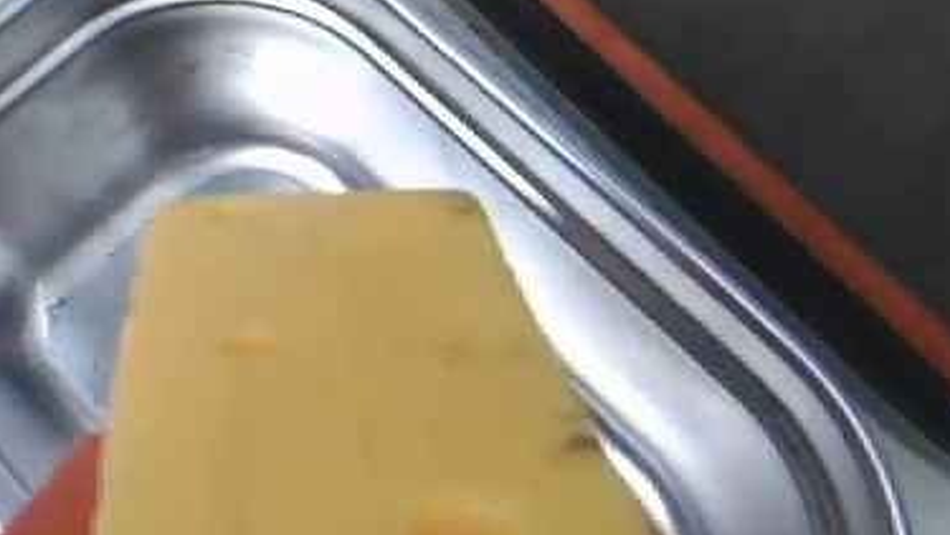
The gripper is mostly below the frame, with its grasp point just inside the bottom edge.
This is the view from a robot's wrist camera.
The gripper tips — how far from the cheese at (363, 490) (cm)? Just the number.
4.6
